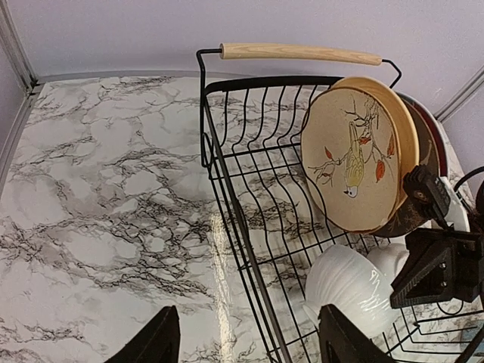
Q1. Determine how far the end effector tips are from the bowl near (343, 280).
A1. 6.1 in

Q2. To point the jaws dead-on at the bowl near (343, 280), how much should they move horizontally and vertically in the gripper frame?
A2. right 3.5 in, down 3.2 in

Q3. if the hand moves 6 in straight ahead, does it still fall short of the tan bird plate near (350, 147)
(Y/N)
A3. Y

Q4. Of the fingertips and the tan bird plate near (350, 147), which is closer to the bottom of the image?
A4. the fingertips

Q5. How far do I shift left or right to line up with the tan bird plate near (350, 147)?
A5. right 5.3 in

